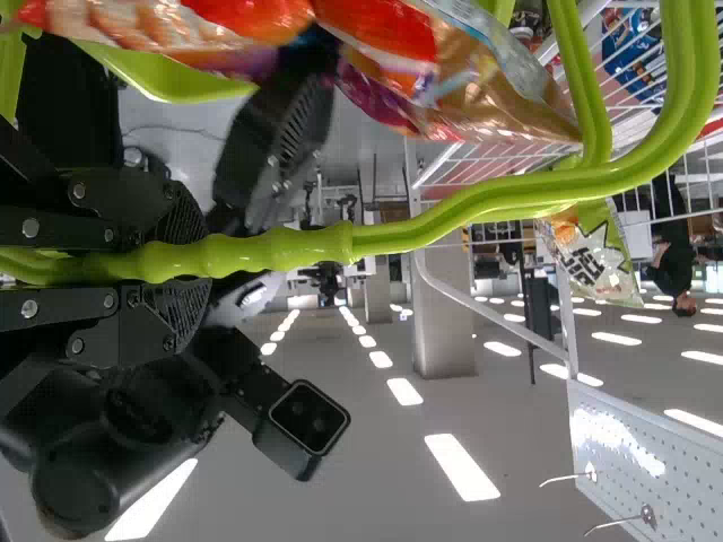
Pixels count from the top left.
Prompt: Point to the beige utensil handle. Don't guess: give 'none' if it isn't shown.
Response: none

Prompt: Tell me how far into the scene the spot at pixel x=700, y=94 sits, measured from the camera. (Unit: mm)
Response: roughly 117mm

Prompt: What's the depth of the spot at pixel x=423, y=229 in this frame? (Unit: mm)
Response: roughly 140mm

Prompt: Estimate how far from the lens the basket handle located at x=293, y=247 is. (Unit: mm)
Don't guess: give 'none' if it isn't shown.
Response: roughly 133mm

